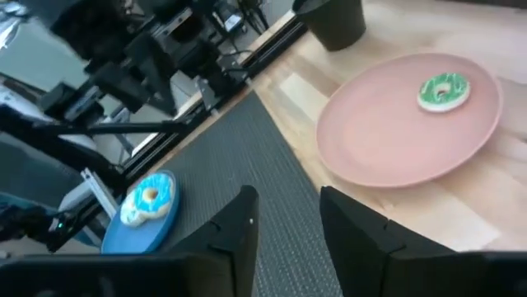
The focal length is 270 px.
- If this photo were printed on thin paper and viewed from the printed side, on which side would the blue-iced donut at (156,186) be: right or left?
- left
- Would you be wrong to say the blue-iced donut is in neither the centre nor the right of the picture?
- no
